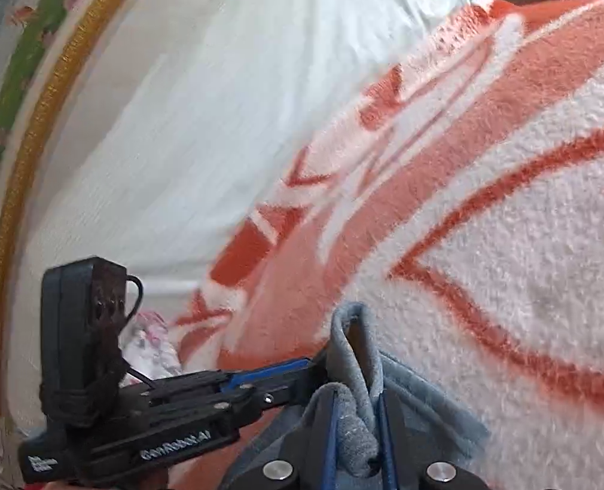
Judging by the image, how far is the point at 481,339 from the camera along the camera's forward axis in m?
0.161

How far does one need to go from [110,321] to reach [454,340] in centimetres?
18.1

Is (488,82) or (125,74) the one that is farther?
(125,74)

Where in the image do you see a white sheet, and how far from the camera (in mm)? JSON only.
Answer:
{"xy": [216, 108], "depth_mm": 544}

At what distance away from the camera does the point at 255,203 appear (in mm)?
573

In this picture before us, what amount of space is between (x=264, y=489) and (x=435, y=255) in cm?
18.8

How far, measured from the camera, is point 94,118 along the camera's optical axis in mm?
719

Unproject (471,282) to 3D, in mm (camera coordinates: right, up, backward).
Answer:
(92, -19, -186)

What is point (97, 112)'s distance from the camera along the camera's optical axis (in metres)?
0.715

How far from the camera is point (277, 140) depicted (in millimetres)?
548

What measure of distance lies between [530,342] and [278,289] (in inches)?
12.35

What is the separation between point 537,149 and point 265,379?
217 millimetres

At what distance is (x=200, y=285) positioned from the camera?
1.997 feet

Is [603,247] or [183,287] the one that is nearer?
[603,247]

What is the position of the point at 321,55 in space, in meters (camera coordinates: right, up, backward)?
(0.020, 0.290, -0.509)

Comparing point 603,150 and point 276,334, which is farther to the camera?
point 276,334

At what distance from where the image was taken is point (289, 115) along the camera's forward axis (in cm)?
53.7

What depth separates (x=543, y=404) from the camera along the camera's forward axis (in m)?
0.109
